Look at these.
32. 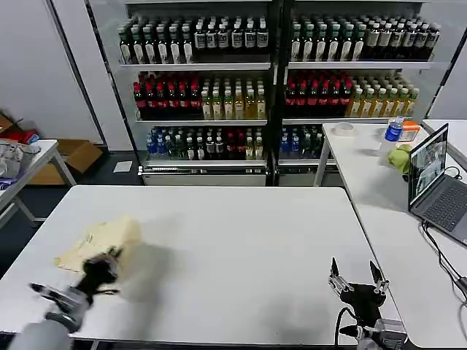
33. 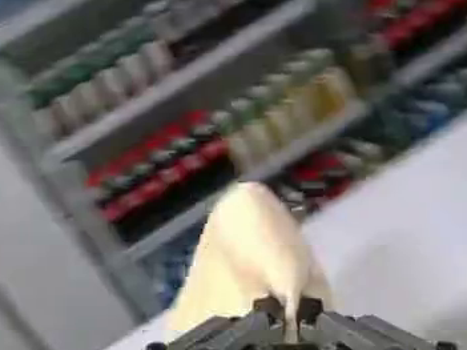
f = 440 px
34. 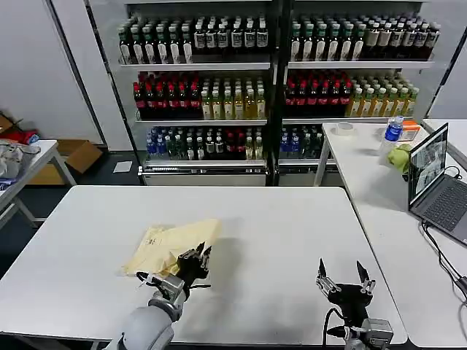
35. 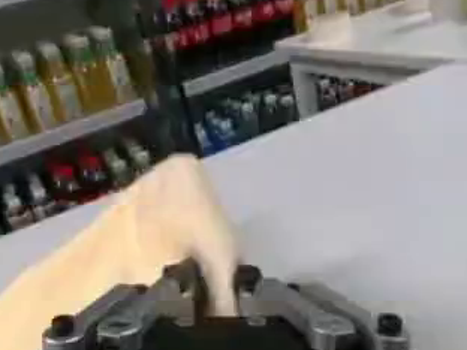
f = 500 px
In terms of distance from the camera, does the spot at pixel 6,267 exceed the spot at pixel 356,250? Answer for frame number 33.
yes
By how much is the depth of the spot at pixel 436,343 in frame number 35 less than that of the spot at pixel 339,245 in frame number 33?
0.22 metres
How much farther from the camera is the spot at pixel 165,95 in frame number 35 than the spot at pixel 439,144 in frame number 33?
0.65 metres
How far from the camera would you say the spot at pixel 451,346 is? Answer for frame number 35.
approximately 0.27 metres
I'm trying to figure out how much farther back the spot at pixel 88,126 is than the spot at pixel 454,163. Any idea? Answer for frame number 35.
approximately 0.78 metres
